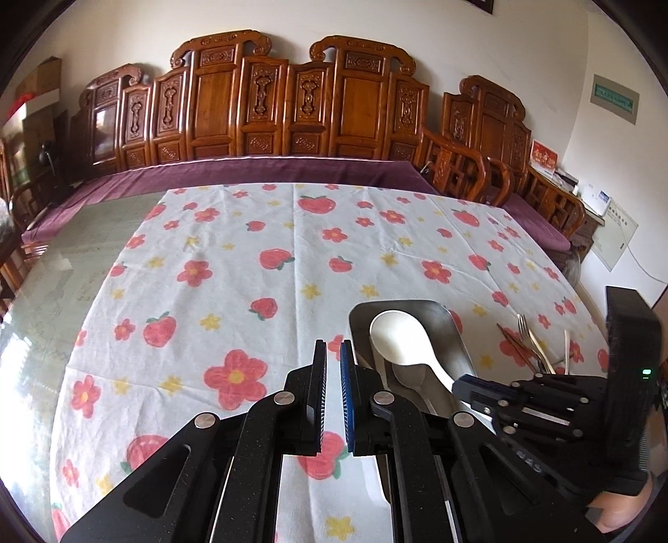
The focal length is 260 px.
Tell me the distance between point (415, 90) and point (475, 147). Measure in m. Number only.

0.468

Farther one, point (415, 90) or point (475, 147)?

point (475, 147)

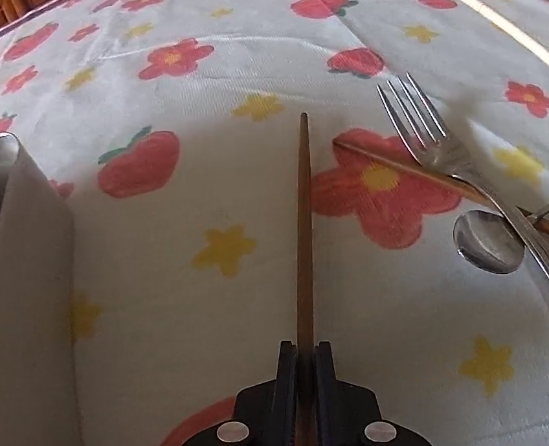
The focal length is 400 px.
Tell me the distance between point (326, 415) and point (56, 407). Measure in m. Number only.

0.100

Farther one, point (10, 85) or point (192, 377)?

point (10, 85)

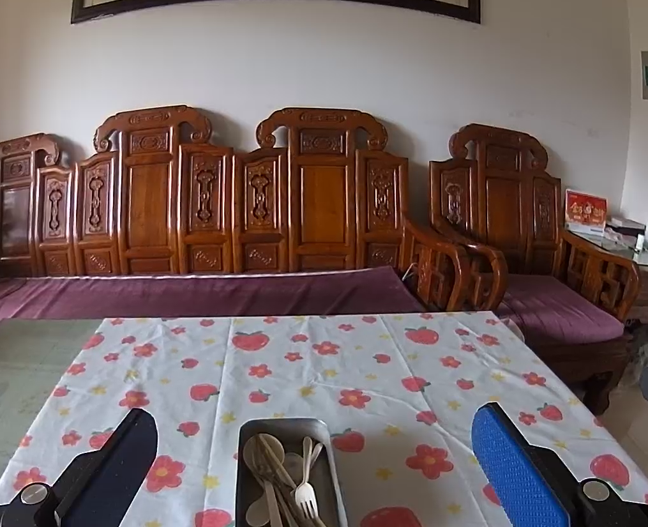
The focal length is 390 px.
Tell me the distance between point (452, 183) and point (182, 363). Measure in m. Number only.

1.322

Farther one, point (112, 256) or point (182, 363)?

point (112, 256)

